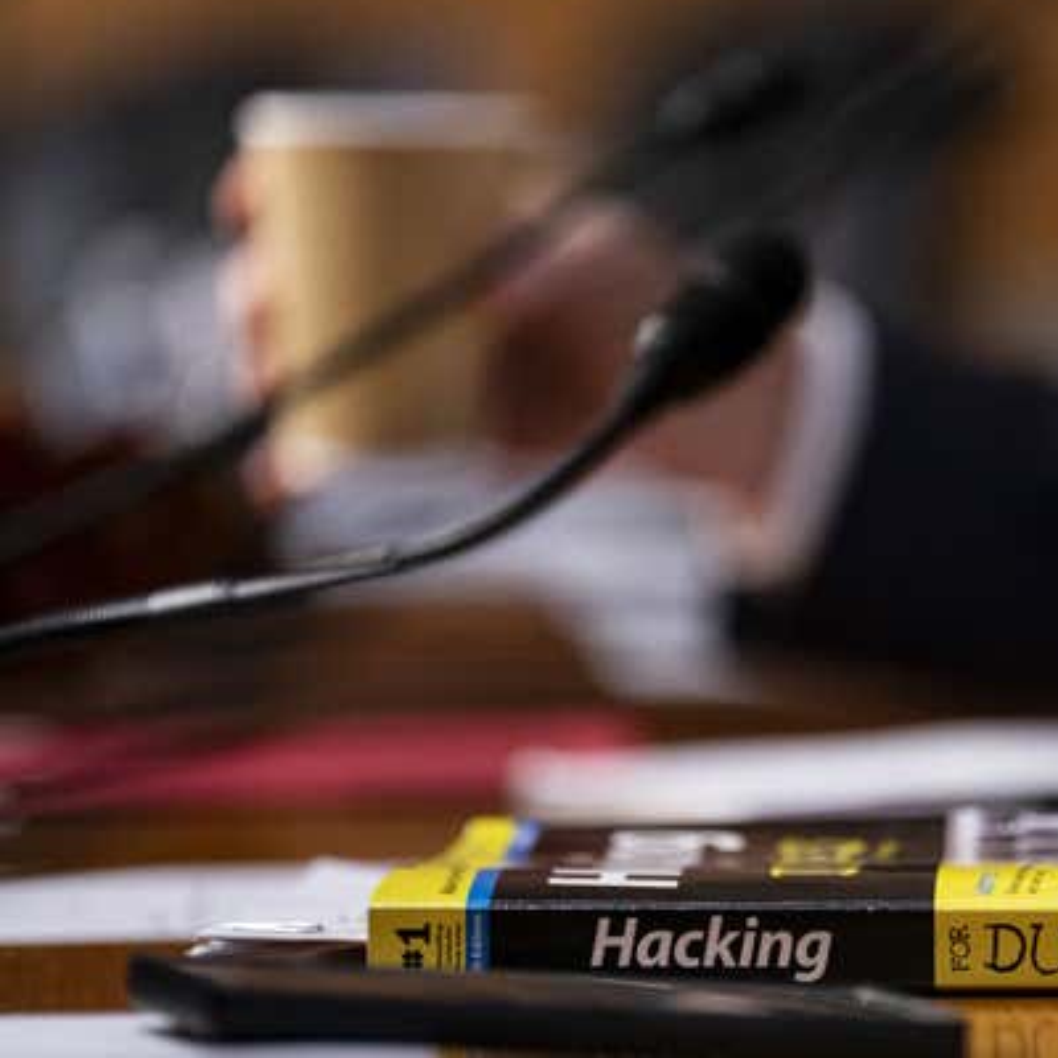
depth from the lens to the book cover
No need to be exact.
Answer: 95 centimetres.
